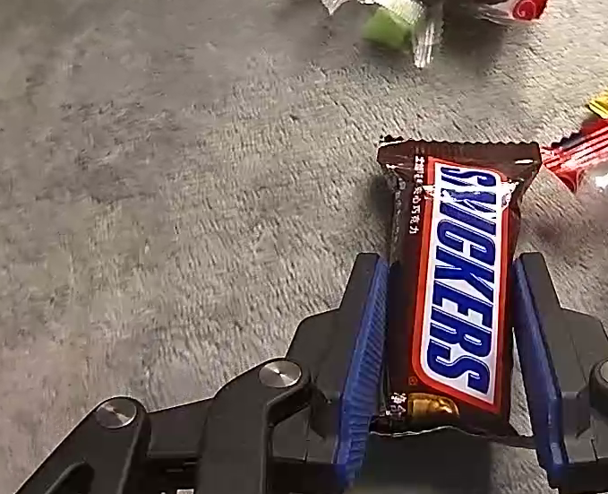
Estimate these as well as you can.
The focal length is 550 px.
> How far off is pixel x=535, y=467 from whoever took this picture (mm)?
Around 119 millimeters
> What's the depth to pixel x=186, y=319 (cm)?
Around 13.4 centimeters
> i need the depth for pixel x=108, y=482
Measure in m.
Around 0.069 meters
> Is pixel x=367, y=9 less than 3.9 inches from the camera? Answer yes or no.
No
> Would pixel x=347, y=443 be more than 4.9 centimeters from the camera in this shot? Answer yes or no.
Yes
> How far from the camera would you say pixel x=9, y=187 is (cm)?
Around 14.6 centimeters
